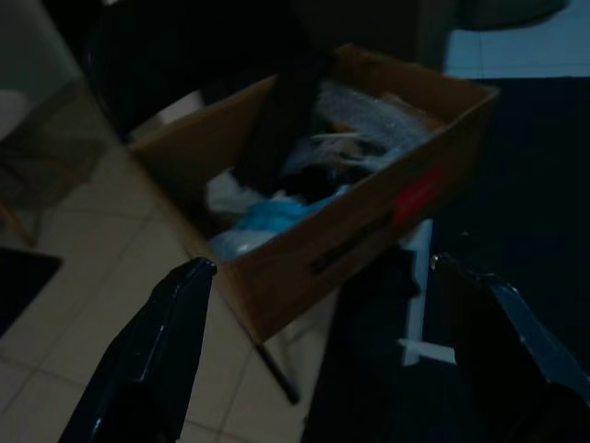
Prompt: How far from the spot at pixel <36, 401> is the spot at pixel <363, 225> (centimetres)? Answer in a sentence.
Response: Between the spot at pixel <363, 225> and the spot at pixel <36, 401>, the distance is 94.4 cm.

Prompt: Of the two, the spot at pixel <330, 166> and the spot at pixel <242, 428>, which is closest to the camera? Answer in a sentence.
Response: From the camera's viewpoint, the closer of the spot at pixel <330, 166> and the spot at pixel <242, 428> is the spot at pixel <330, 166>.

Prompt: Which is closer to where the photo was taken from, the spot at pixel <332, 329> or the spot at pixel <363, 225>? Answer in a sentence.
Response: In this photo, of the spot at pixel <332, 329> and the spot at pixel <363, 225>, the one closer to the camera is the spot at pixel <363, 225>.

